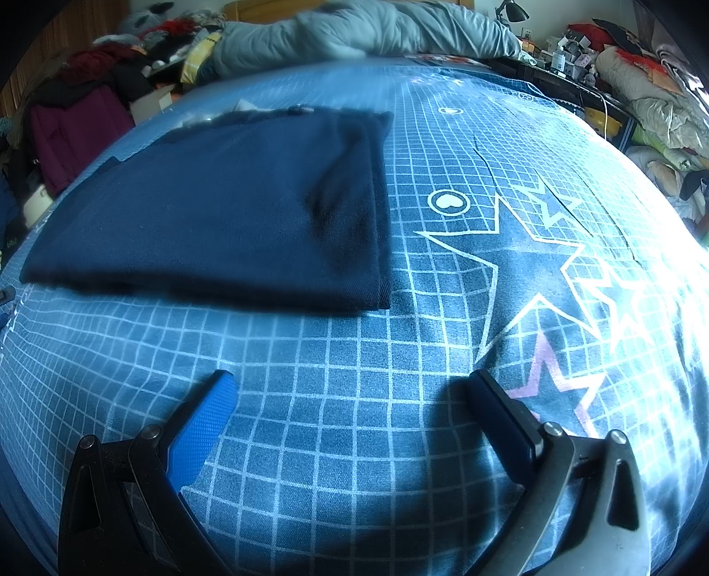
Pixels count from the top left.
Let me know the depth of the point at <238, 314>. Somewhere near 5.1 in.
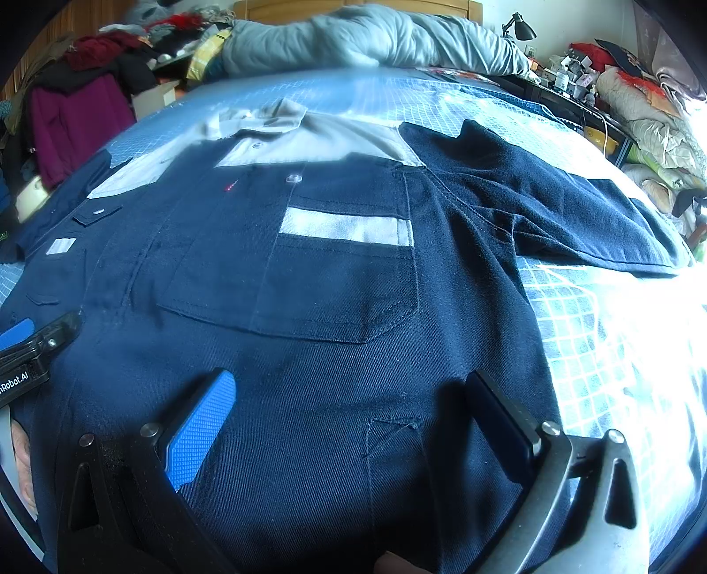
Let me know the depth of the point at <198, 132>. Somewhere near 11.2 in.
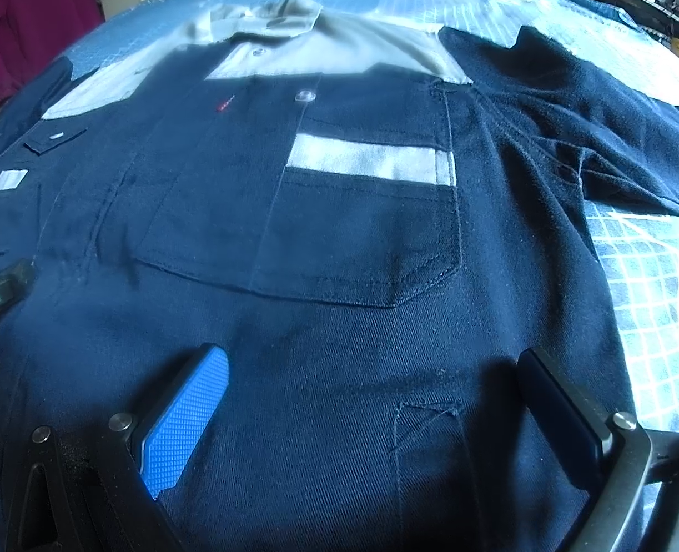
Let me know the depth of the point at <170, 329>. Somewhere near 4.5 in.
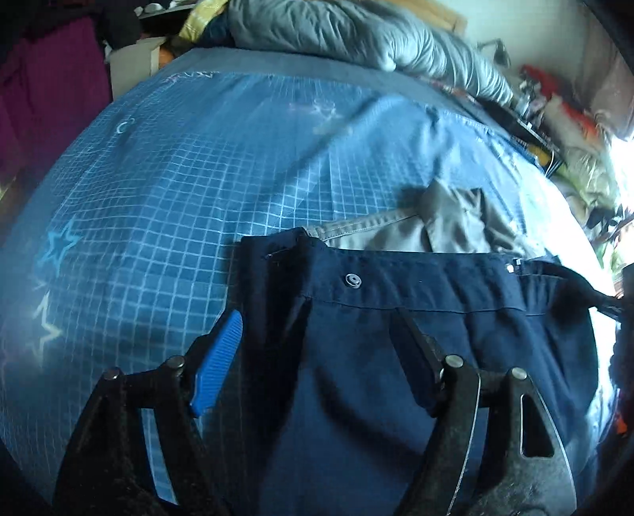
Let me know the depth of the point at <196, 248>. Somewhere near 6.7 in.
